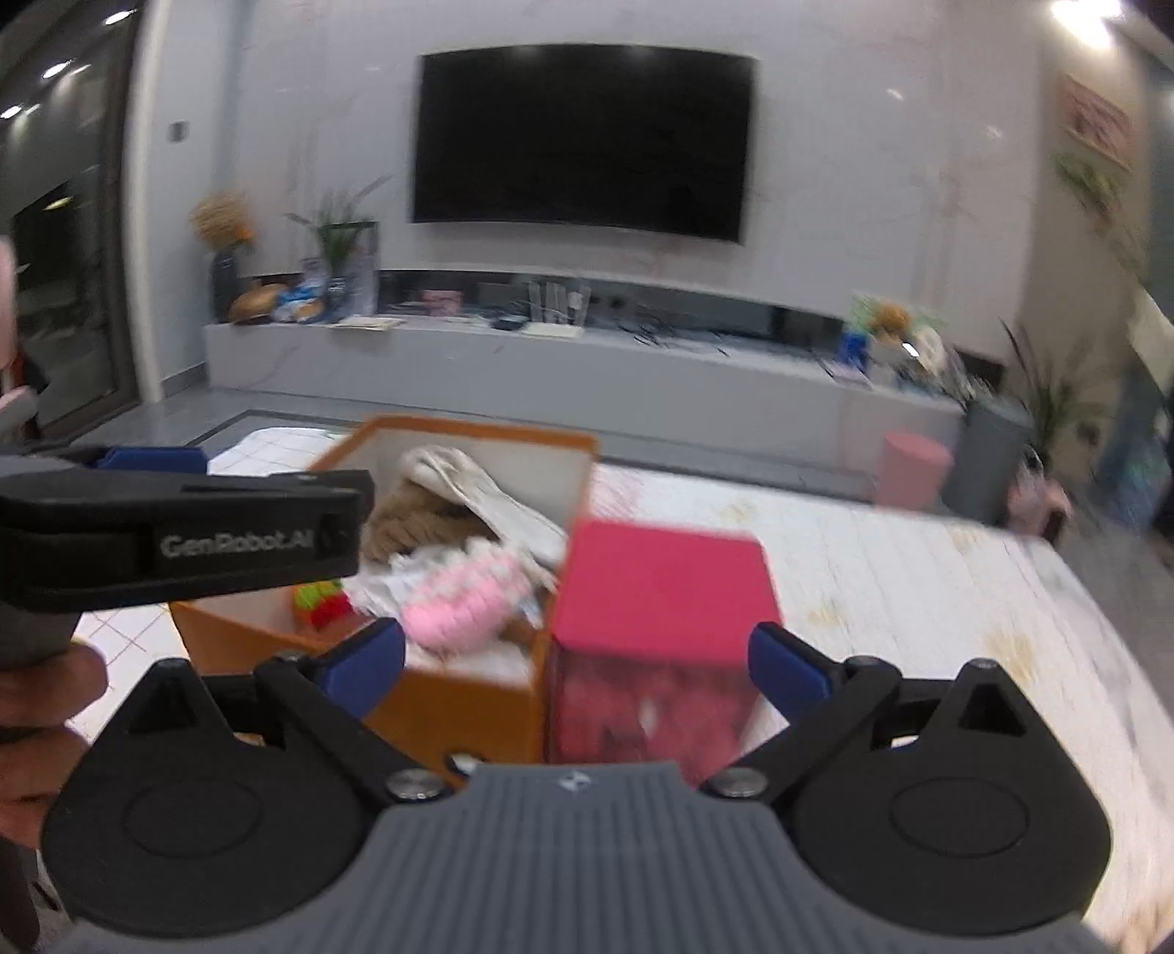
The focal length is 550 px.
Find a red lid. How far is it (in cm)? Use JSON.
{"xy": [642, 591], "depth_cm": 28.6}
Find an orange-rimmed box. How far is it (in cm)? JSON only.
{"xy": [434, 717], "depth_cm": 24.1}
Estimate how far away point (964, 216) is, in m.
1.436
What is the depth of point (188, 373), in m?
2.093
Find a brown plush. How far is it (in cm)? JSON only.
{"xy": [409, 518], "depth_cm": 41.0}
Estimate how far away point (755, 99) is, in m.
1.369
